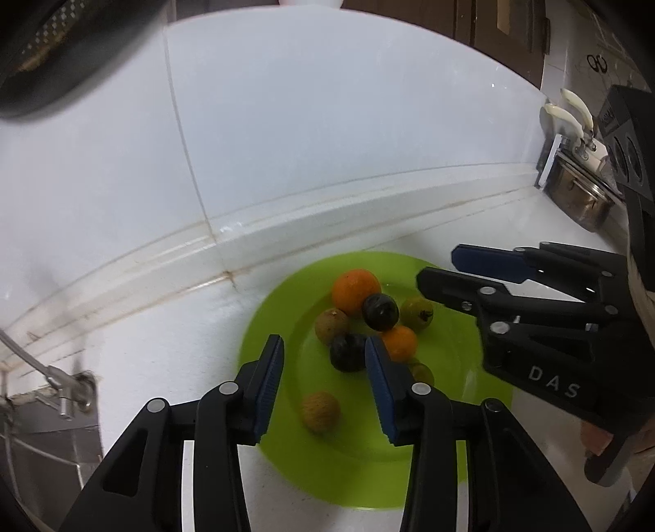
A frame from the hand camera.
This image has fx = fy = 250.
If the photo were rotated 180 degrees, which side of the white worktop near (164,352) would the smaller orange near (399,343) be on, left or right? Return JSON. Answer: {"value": "left"}
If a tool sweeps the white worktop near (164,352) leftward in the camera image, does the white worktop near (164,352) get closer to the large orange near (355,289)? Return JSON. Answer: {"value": "no"}
